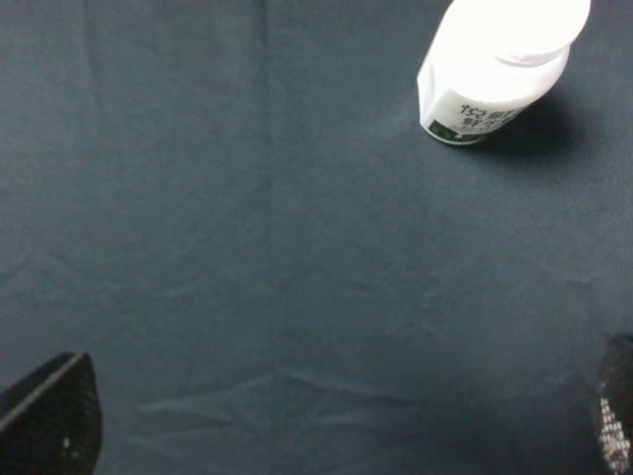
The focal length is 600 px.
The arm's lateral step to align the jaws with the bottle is 6.7 centimeters right.
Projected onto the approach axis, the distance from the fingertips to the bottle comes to 14.7 centimeters.
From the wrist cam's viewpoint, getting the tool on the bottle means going up.
